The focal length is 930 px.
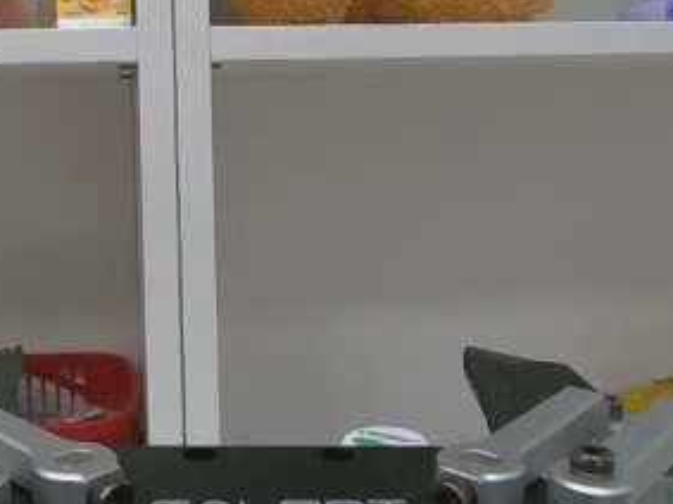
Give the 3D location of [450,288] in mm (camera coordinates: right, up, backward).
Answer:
(90, -28, -787)

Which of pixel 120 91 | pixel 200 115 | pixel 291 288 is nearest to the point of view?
pixel 200 115

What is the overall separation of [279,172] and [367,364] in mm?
173

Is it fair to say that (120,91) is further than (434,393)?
No

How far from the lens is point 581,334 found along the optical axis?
2.683 feet

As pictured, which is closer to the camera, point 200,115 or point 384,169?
point 200,115

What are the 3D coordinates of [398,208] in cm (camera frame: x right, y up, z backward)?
(4.8, 3.7, -76.6)

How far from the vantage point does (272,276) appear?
752mm

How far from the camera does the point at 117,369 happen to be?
2.295 feet

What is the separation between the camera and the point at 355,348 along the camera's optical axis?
2.546 ft

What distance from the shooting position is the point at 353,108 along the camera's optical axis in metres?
0.746

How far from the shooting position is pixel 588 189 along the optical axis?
800 mm

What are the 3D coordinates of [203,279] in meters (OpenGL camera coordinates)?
(-0.071, -0.014, -0.496)

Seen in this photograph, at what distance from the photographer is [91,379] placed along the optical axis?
28.01 inches

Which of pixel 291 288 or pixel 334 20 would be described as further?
pixel 291 288

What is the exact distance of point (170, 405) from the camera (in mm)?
502

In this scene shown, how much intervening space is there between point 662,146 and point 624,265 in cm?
10.3

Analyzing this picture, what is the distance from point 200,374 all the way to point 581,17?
1.525 ft

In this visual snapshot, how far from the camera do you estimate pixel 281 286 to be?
0.754 metres

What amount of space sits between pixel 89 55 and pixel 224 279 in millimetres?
307

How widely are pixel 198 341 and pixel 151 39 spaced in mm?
162

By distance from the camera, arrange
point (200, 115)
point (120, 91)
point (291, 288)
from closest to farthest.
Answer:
1. point (200, 115)
2. point (120, 91)
3. point (291, 288)

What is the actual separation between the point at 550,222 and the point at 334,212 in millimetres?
181
